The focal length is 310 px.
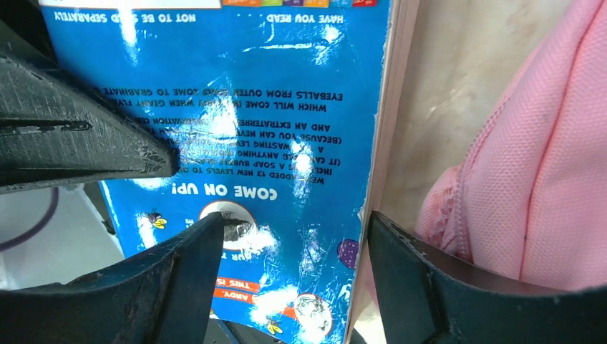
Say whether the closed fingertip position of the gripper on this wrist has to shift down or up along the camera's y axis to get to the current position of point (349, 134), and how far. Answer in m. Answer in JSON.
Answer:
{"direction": "up", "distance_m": 0.036}

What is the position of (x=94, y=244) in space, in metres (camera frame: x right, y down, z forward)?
(-0.231, 0.078, 0.338)

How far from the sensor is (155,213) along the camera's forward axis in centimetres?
14.9

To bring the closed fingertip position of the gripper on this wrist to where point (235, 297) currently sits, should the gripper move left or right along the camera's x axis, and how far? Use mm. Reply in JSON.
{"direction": "left", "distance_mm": 32}

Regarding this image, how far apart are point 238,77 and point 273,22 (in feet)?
0.078

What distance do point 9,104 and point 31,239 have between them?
17.43 inches

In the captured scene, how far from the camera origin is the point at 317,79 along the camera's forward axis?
0.370ft

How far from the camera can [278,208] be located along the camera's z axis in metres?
0.138

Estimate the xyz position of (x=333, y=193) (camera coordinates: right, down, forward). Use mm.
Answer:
(13, 8, 130)

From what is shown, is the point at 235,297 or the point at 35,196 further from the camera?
the point at 35,196

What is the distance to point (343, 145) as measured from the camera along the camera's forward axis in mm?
121

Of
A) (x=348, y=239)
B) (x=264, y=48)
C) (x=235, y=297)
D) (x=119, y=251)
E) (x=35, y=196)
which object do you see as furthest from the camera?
(x=35, y=196)

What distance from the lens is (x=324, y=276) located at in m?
0.148

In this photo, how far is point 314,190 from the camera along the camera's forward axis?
0.430 ft

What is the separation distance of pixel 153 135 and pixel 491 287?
0.129m

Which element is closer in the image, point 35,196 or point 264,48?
point 264,48

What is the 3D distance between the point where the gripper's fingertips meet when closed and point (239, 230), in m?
0.027

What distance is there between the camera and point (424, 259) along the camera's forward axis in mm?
88

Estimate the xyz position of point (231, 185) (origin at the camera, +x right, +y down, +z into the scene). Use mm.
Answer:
(-32, 5, 137)

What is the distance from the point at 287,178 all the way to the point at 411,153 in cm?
6.1

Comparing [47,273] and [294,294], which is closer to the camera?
[294,294]

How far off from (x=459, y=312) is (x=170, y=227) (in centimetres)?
13.1

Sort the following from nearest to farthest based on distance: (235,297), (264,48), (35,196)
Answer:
(264,48)
(235,297)
(35,196)

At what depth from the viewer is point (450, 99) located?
0.438ft

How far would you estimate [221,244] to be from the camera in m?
0.140

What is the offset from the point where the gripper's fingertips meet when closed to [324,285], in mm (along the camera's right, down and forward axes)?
(14, 33, 1)

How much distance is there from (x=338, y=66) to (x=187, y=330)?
103mm
